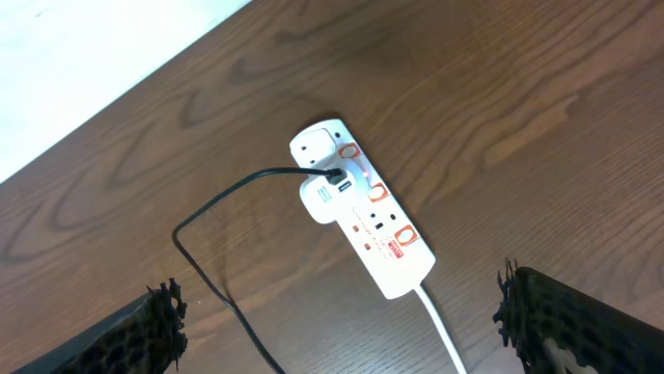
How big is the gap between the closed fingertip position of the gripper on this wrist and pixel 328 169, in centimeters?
25.2

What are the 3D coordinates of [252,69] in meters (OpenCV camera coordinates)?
(-0.101, -0.153, 0.443)

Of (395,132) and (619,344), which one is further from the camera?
(395,132)

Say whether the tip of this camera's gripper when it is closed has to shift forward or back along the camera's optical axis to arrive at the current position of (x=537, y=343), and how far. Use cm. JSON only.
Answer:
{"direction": "back", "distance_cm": 1.7}

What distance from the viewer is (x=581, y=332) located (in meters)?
0.066

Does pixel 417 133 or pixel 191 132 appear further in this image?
pixel 191 132

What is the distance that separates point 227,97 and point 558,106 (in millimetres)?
395

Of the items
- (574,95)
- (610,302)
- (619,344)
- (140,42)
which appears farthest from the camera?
(140,42)

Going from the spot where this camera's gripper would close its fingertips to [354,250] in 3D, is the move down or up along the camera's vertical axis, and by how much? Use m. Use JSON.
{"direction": "down", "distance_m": 0.040}

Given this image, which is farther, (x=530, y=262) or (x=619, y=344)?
(x=530, y=262)

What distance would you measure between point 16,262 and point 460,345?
59.5 centimetres

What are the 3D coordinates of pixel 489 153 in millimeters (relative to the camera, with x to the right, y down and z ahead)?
(179, -36, 374)

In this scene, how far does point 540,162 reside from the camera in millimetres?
363

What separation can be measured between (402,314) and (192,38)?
17.60 inches

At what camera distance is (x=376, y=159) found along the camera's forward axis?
1.300 feet

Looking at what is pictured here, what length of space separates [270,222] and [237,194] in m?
0.057

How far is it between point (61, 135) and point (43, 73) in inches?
4.81

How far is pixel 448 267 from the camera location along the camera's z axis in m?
0.364

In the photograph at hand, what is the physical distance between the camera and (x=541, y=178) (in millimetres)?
360

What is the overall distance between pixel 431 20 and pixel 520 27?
101mm

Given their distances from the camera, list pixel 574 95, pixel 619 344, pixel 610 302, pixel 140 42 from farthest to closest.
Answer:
pixel 140 42, pixel 574 95, pixel 610 302, pixel 619 344

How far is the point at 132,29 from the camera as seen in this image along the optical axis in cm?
40.7

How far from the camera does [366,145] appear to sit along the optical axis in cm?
40.0

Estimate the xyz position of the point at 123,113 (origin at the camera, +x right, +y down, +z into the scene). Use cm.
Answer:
(-28.9, -10.1, 47.1)

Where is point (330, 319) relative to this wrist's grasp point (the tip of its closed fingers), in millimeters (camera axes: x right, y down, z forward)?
(2, 116, 284)

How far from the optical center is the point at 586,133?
35.8 centimetres

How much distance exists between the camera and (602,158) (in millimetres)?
352
